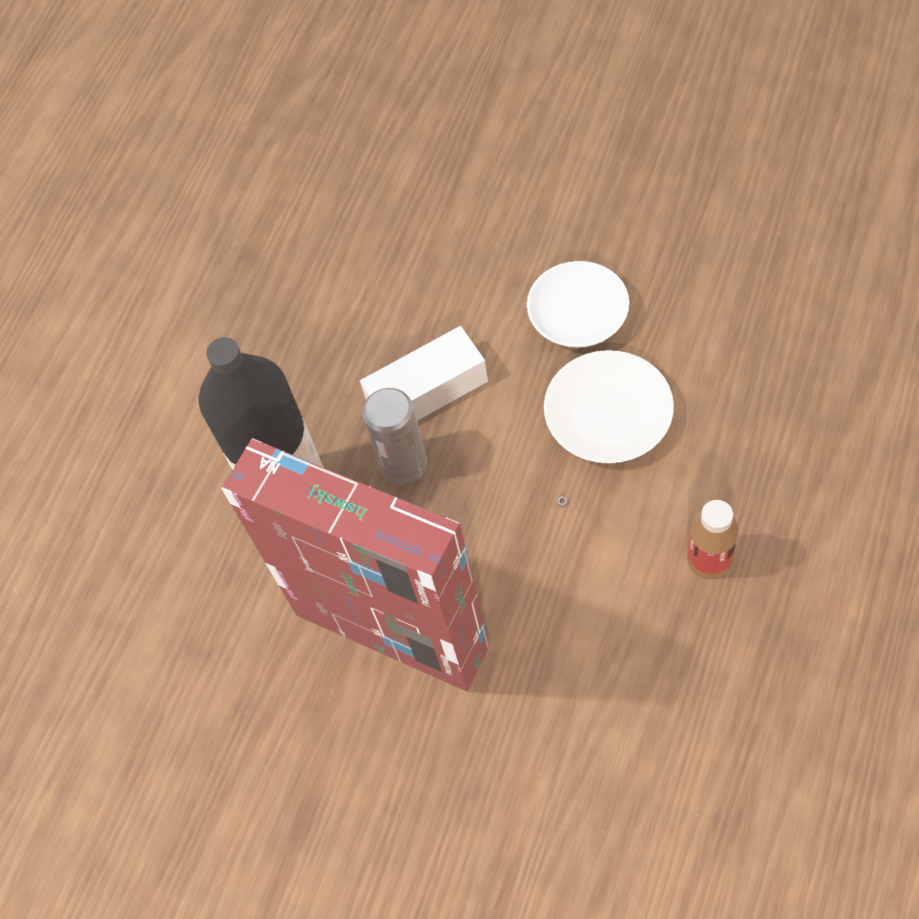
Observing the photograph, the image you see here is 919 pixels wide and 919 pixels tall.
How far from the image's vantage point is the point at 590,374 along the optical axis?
4.974 feet

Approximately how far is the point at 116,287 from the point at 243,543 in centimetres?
40.0

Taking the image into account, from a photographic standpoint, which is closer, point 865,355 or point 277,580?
point 277,580

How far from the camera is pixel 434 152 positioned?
1.700m

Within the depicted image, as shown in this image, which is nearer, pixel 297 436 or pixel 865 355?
pixel 297 436

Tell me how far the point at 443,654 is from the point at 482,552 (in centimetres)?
18.1

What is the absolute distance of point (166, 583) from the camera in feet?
4.796

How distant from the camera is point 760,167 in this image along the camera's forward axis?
163.8 centimetres

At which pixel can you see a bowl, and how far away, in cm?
[577,304], 156.9 cm

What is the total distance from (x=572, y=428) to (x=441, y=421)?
14.9 cm

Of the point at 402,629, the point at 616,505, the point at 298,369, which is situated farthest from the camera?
the point at 298,369

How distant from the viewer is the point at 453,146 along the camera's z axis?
1701mm

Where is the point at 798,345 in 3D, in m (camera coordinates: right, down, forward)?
(0.386, -0.130, 1.520)

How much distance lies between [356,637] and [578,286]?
49.9 centimetres

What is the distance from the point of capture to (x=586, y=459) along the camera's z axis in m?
1.480

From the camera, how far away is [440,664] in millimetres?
1326

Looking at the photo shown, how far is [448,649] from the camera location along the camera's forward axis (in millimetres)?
1261

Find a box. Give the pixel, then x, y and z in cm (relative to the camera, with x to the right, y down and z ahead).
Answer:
[363,562], at (-8.3, 8.9, 114.7)

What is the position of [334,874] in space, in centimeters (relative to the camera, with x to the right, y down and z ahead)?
(-12.2, 40.5, 130.2)
